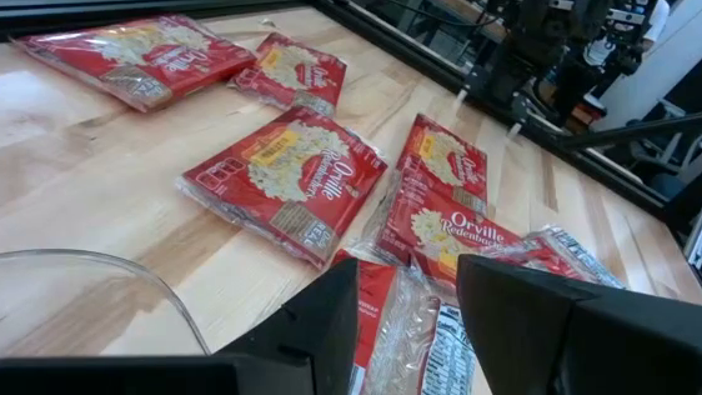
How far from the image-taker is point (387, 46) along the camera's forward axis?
750mm

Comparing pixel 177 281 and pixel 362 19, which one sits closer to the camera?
pixel 177 281

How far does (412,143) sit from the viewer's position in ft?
1.461

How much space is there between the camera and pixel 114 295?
0.197 meters

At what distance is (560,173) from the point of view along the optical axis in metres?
0.650

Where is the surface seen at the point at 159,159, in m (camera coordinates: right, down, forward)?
(-0.132, -0.026, 0.284)

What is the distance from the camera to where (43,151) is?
0.809 feet

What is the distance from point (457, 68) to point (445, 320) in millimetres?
621

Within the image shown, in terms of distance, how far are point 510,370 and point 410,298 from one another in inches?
8.45

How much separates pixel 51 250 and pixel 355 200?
19.7cm

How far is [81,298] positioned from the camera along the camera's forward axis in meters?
0.190

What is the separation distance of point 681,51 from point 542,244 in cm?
489.4

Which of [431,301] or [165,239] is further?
[431,301]

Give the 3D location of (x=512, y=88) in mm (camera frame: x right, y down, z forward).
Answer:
(270, -182, 663)

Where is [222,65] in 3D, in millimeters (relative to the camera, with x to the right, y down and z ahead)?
(-122, -126, 393)

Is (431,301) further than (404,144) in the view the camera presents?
No

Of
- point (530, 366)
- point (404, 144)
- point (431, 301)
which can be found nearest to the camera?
point (530, 366)

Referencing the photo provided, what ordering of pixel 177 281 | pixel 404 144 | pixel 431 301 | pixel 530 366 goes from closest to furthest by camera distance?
1. pixel 530 366
2. pixel 177 281
3. pixel 431 301
4. pixel 404 144

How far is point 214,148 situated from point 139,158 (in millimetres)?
57

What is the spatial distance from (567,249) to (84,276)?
42.1 cm

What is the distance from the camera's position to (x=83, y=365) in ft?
0.126

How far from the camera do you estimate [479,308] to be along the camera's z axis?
0.283 feet

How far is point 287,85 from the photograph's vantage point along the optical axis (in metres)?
0.433
